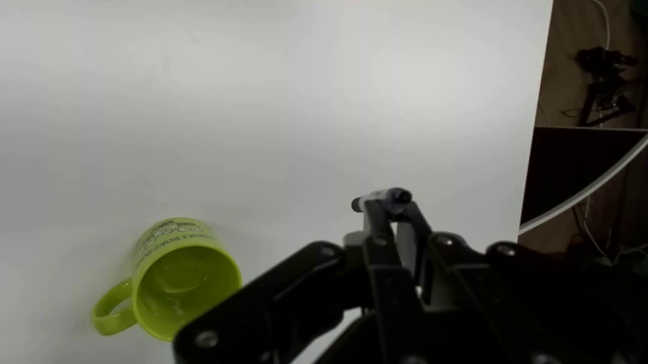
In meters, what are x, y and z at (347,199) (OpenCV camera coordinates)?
(0.027, 0.021, 0.479)

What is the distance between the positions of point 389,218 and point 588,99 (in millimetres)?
2387

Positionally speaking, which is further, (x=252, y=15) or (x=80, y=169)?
(x=252, y=15)

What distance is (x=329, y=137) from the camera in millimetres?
452

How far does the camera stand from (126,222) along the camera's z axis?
14.31 inches

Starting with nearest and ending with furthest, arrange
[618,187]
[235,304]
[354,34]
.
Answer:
[235,304], [354,34], [618,187]

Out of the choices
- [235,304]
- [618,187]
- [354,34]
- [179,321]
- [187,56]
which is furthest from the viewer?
[618,187]

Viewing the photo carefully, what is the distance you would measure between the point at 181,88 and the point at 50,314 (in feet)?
0.805

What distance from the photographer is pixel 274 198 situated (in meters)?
0.432

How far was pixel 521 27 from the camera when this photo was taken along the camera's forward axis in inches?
22.58

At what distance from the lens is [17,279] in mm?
330

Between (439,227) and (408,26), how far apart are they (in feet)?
0.953

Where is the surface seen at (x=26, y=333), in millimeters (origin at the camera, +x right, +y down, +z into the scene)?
(-272, 136, 339)

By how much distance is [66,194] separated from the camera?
0.337 metres

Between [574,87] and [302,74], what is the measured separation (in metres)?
2.070

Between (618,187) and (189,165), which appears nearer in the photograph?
(189,165)

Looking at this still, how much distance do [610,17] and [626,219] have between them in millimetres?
1138

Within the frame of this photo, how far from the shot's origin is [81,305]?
35.6 cm

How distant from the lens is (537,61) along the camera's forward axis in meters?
0.603

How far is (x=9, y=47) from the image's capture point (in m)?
0.304

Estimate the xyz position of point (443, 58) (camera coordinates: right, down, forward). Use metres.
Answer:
(0.162, -0.173, 0.514)

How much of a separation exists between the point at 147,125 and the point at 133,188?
63mm
